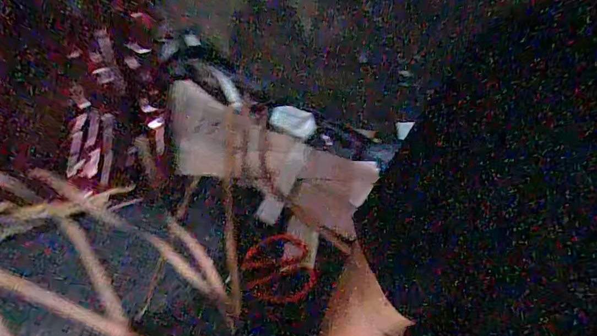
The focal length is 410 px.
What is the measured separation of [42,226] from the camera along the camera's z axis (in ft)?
2.24

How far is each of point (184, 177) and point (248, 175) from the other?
0.12 m

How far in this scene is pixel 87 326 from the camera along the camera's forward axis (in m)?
0.59

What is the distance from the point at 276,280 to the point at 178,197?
23.1 centimetres

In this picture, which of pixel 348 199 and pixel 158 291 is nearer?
pixel 158 291

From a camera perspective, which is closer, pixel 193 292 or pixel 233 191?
pixel 193 292

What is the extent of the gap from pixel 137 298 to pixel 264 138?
0.36 m

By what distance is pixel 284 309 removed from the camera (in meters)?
0.62

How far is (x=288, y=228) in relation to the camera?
0.72 meters

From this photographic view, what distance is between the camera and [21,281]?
0.62 metres

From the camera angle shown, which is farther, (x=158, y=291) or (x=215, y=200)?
(x=215, y=200)

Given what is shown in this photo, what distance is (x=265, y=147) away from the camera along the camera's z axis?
31.69 inches

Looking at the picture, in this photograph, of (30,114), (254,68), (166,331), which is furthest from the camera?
(254,68)

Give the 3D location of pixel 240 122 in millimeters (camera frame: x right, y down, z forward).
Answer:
(-117, -92, 836)

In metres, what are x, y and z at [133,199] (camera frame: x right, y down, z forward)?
(-0.291, 0.055, 0.725)

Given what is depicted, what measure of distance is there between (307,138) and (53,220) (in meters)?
0.48

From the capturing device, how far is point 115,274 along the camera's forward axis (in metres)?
0.65

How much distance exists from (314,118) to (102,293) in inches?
19.50

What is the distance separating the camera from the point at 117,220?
703 millimetres

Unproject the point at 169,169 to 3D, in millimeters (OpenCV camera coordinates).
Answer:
(-241, 4, 767)

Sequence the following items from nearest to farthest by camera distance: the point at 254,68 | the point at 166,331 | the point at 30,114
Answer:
the point at 166,331 → the point at 30,114 → the point at 254,68

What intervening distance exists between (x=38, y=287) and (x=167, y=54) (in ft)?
1.58

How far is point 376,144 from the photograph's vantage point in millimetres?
769
